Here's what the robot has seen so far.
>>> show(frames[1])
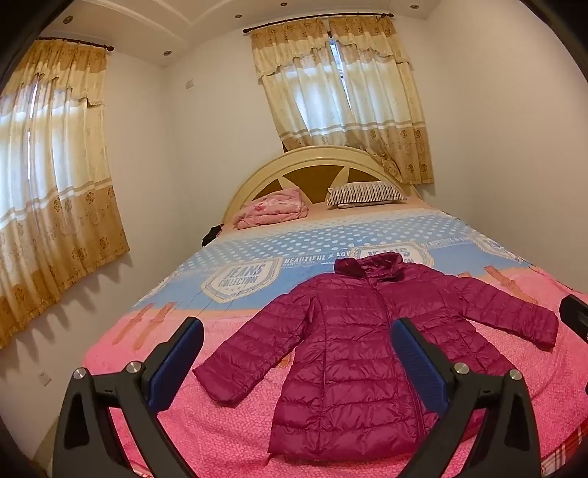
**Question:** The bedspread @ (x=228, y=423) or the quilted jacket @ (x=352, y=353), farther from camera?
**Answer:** The quilted jacket.

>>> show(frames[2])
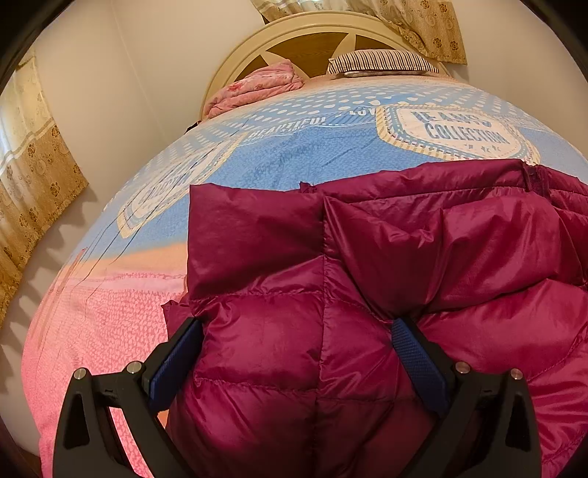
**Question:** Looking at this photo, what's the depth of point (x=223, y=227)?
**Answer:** 96 mm.

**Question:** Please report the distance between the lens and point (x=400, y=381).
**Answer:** 74 mm.

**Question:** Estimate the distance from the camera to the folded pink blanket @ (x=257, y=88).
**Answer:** 920 mm.

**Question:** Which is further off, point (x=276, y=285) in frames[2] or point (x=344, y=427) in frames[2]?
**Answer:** Point (x=276, y=285) in frames[2].

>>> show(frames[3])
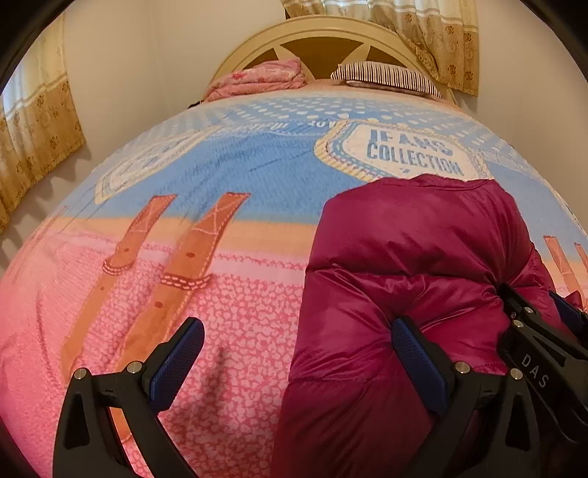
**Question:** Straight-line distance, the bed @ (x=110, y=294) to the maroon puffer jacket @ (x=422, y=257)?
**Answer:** 249 mm.

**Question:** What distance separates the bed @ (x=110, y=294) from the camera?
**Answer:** 162 mm.

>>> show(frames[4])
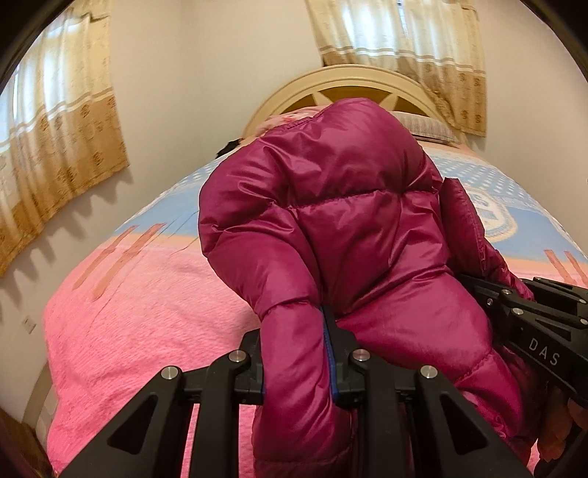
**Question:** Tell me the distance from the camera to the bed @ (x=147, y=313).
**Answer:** 278 mm.

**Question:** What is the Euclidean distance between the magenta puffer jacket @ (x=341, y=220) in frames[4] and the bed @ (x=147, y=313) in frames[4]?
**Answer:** 309 mm.

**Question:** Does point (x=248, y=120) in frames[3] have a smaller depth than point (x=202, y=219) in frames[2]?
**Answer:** Nope.

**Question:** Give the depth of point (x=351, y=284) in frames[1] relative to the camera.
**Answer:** 611 mm.

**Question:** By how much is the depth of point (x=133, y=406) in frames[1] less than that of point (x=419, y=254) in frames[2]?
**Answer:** 37 mm.

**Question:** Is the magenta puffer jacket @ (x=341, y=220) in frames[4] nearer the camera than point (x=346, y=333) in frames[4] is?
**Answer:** Nope.

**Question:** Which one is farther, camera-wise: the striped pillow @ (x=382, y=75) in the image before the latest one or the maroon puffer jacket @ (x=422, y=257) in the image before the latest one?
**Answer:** The striped pillow.

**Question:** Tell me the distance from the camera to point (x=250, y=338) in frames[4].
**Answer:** 87 mm.

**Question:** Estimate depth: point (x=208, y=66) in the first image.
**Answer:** 1616 mm.

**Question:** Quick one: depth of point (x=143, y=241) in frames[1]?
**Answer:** 1625 mm.

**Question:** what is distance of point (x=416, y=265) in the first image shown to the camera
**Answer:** 626 mm.

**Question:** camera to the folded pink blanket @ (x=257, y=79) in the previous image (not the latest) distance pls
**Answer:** 918 mm.

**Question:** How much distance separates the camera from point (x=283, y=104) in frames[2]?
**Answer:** 617 mm.

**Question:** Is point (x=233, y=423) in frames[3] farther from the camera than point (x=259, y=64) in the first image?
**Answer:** Nope.

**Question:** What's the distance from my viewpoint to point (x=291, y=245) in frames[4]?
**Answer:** 117 mm.

